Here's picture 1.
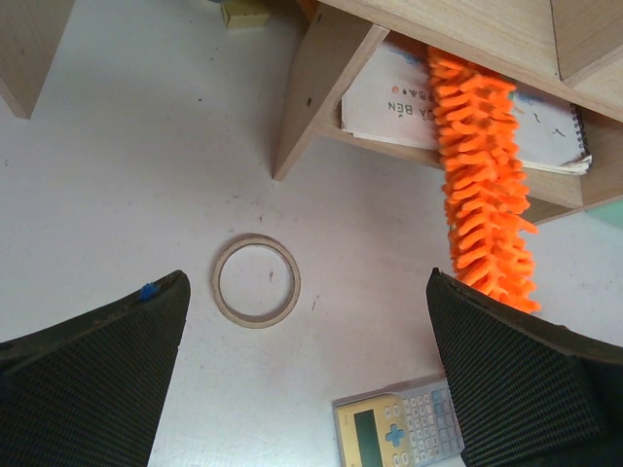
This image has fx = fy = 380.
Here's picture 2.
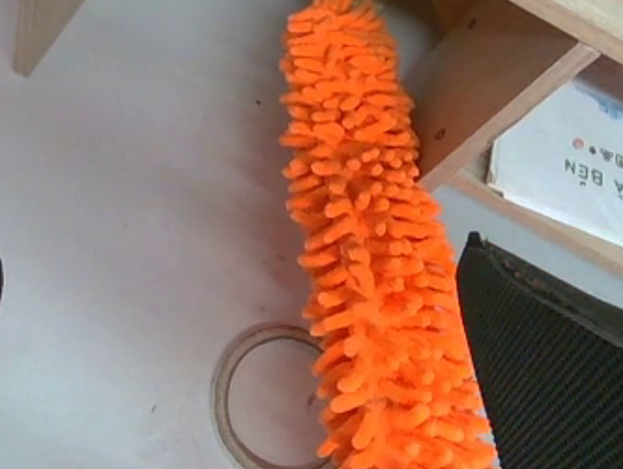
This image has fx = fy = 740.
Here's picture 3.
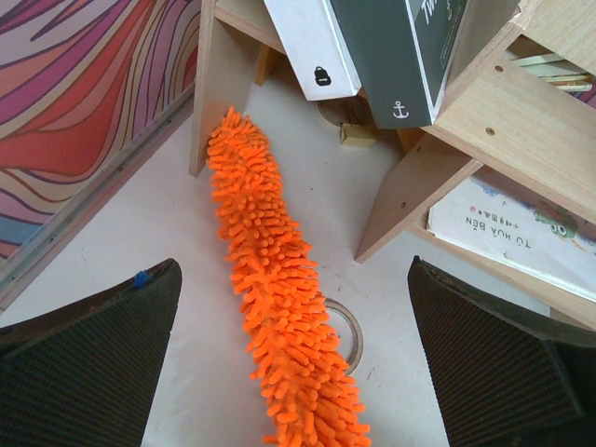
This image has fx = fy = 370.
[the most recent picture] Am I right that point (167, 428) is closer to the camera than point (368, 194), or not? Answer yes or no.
yes
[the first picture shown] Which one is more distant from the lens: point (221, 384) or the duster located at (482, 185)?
point (221, 384)
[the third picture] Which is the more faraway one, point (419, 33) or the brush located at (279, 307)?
the brush located at (279, 307)
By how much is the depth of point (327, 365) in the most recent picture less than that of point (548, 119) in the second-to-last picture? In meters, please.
0.117 m
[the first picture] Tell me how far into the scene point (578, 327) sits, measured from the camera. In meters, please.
0.535 m
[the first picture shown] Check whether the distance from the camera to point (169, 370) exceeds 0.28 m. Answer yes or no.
no
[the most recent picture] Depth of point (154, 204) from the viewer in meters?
0.456 m
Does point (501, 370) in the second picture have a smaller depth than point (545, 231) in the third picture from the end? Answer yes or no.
yes
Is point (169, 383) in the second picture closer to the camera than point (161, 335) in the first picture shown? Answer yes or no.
no
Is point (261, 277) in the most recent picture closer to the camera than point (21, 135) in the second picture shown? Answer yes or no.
yes
